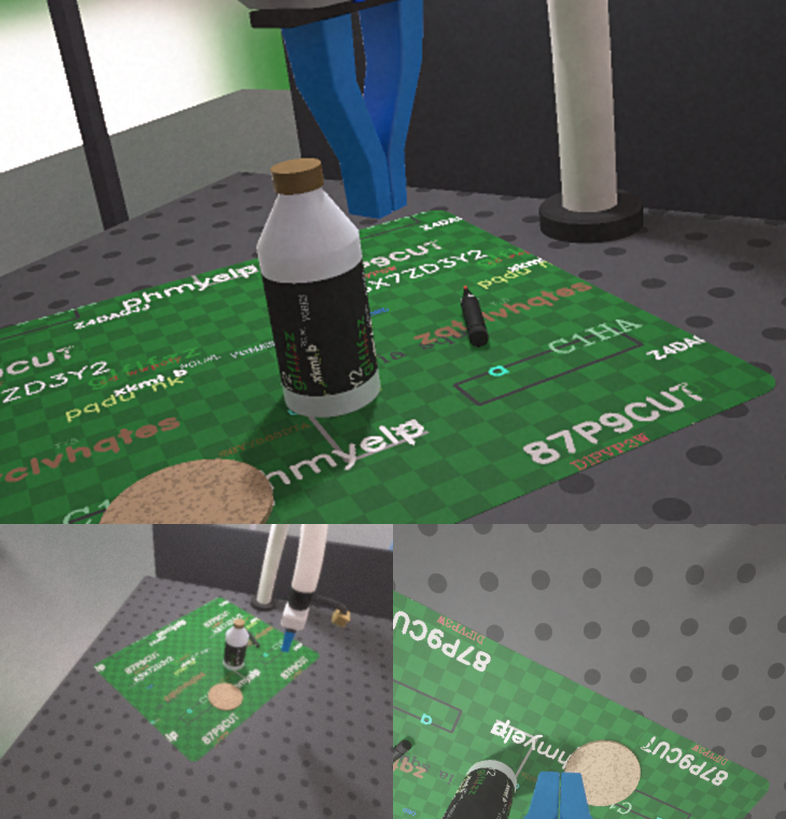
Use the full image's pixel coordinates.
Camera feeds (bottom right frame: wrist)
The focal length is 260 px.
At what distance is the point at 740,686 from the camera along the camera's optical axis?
1.008 ft

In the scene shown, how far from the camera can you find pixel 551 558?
0.253 meters

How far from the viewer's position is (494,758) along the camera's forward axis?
303 millimetres

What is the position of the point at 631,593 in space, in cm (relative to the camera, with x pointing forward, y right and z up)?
(26.9, 4.0, 7.7)

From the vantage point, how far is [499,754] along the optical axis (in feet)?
0.992

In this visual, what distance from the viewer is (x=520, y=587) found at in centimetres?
25.6

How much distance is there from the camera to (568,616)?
10.57 inches

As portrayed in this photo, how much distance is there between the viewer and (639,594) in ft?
0.885

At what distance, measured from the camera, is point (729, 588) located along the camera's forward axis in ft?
0.909

